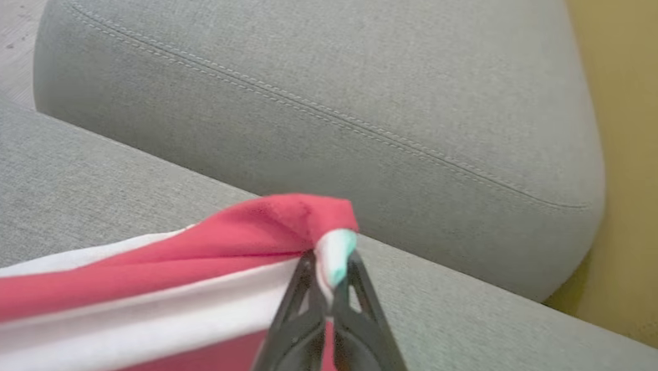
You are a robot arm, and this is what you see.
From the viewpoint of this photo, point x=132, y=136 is 359 millimetres away.
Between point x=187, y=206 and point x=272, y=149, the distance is 149 millimetres.
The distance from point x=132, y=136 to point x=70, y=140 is 145 millimetres.
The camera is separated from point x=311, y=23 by 369 millimetres.
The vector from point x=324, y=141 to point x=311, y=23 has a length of 105 millimetres.
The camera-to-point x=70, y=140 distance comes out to 219 millimetres.
